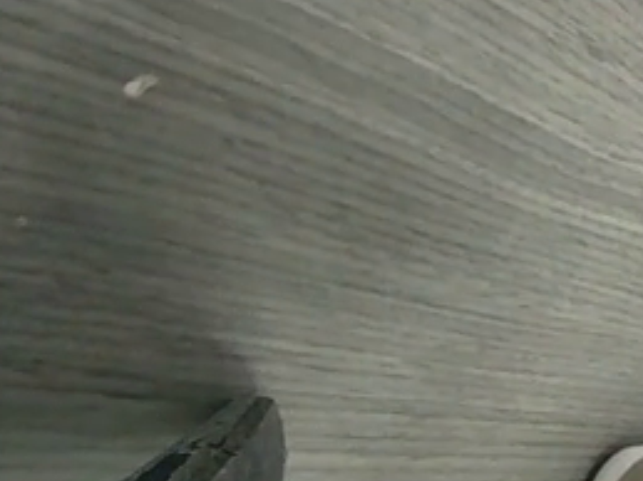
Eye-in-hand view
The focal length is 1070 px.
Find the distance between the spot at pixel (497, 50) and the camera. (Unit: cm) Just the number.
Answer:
15.1
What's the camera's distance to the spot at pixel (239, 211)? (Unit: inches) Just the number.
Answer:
5.4
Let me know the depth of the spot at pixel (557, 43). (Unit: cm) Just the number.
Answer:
15.8
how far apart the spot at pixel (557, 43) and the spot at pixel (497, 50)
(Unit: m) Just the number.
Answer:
0.013
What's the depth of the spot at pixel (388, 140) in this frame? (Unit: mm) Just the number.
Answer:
147
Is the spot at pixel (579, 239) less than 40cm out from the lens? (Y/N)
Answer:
Y
